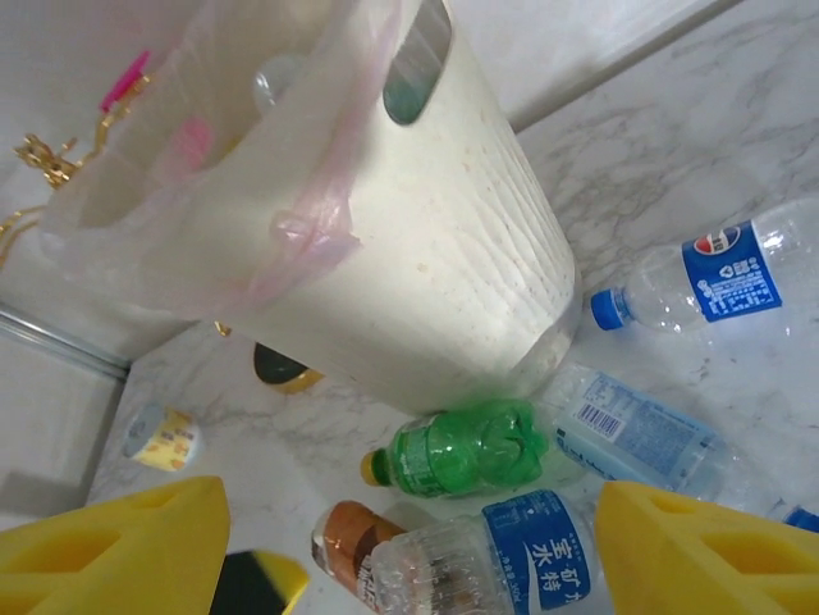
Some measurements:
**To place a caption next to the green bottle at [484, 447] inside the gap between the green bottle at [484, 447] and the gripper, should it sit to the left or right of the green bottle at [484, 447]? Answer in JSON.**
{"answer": "left"}

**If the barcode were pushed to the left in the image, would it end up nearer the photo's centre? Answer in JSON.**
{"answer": "yes"}

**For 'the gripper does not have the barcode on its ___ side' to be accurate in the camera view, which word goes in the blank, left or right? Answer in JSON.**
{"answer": "left"}

